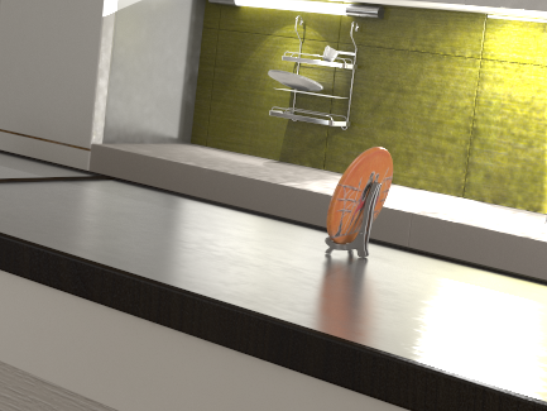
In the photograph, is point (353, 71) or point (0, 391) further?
point (353, 71)

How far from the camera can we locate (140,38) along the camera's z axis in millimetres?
3720

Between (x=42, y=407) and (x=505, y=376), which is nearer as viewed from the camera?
(x=505, y=376)

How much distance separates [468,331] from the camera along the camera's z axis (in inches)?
58.5

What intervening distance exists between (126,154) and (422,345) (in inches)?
89.2

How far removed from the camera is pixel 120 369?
1.60 meters

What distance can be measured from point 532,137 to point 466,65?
30 cm

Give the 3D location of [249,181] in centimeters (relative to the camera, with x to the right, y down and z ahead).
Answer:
(-7, -7, 322)

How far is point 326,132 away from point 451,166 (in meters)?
0.48

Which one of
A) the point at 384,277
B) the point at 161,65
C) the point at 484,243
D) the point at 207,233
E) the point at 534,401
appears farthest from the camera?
the point at 161,65

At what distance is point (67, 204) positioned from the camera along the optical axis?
2143 millimetres

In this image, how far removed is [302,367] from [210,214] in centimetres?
86

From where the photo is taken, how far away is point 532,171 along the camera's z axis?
3.16 metres

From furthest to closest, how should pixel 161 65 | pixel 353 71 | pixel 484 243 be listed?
pixel 161 65
pixel 353 71
pixel 484 243

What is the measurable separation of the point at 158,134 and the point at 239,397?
248 cm

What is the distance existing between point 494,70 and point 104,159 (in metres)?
1.27

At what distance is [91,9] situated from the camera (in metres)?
3.61

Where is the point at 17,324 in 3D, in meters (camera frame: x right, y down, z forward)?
(-0.39, 0.18, 1.75)

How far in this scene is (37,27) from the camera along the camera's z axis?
12.4 ft

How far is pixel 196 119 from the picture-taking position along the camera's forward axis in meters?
3.97

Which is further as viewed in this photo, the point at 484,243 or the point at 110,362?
the point at 484,243

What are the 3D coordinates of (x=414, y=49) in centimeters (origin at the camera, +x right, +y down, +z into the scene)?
(43, -47, 338)

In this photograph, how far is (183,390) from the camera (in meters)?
1.53
